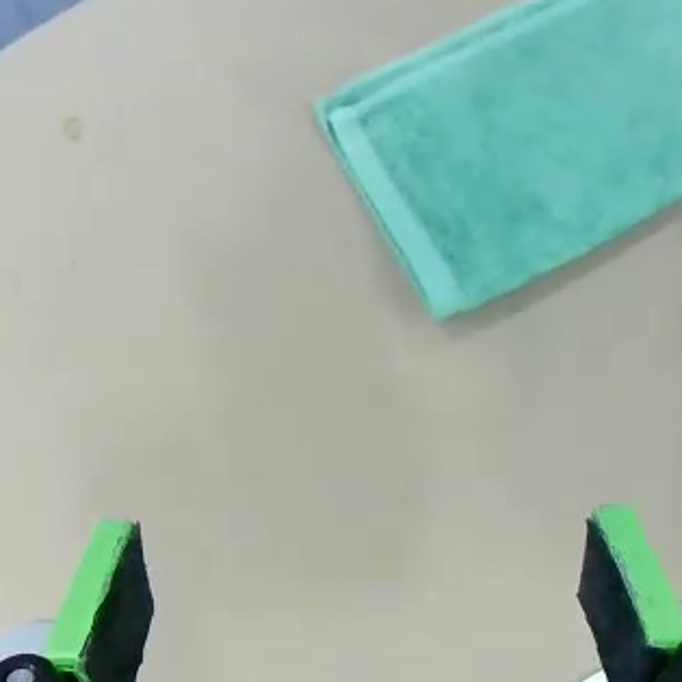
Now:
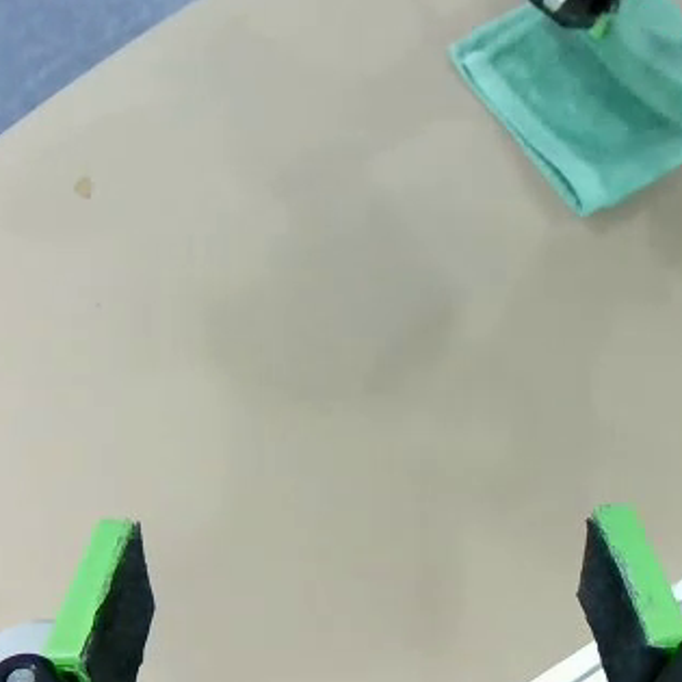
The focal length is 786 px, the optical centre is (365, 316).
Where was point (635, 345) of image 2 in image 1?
[658, 373]
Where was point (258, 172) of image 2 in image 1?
[268, 132]
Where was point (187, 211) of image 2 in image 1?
[185, 167]
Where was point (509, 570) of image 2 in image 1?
[498, 598]
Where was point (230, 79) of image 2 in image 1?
[247, 23]
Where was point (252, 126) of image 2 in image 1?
[266, 80]
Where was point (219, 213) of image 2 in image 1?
[221, 173]
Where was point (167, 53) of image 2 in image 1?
out of view
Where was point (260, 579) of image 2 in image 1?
[232, 580]
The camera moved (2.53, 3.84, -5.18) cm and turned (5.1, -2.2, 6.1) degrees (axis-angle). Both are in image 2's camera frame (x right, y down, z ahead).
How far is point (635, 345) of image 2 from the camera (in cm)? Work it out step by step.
Match in image 1: (658, 373)
Lens distortion: too large to triangulate
Estimated depth ≈ 52.4 cm
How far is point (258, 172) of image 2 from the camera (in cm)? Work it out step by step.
Match in image 1: (268, 132)
Lens distortion: small
Corrected for the turn = (268, 132) rotated by (-5.1, 2.2, -6.1) degrees = (285, 214)
Shift in y = 214 - 172 = 42 px
Pixels from centre = 214 - 316 = -102 px
Depth = (focal length × move down - pixels from centre × move ahead) / shift = (786 × 3.84 - (-102) × (-5.18)) / 42 = (3018.24 - 528.36) / 42 = 2489.88 / 42 = 59.3 cm
